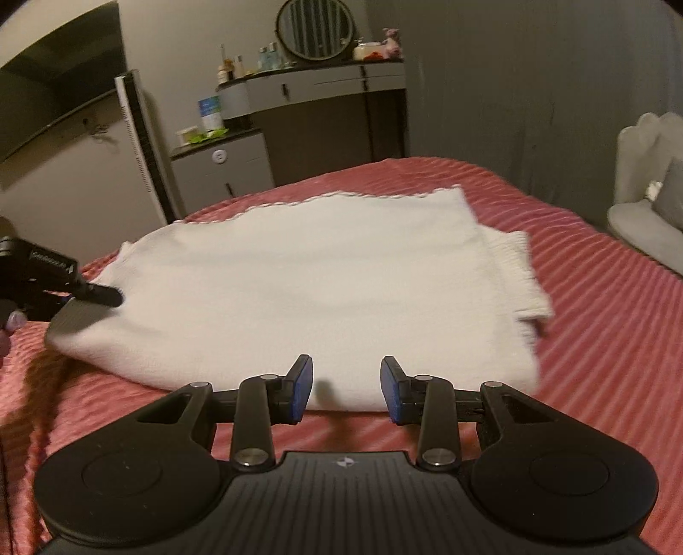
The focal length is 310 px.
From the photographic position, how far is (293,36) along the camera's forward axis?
1233mm

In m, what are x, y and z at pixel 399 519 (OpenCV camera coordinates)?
(0.009, 0.037, 0.041)

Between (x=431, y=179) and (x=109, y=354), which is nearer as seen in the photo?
(x=109, y=354)

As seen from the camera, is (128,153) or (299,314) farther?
(128,153)

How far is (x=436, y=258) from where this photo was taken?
262 mm

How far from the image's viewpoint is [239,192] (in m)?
1.241

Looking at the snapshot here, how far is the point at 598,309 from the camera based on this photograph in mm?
208

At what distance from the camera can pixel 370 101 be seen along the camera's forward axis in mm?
1589

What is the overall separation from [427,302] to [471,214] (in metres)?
0.152

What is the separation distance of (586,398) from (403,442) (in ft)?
0.403

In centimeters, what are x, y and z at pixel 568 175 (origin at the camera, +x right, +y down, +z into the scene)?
(74.2, -38.0, 82.1)

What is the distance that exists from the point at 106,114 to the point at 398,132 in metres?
1.559

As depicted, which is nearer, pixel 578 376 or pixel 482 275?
pixel 578 376

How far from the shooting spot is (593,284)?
9.13 inches

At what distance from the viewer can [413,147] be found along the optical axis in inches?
57.53

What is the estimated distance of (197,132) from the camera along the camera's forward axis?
1.282 meters

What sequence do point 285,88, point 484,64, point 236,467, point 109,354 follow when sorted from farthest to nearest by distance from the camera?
point 285,88, point 484,64, point 109,354, point 236,467

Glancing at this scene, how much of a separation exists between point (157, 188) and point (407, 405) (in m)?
1.486

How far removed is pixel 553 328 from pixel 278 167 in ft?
5.332

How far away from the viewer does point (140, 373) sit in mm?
195

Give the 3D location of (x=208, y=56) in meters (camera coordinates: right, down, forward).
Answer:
(-0.652, -1.115, 1.127)

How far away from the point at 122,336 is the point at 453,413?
9.61 inches

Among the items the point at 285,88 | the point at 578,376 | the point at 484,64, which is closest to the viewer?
the point at 578,376
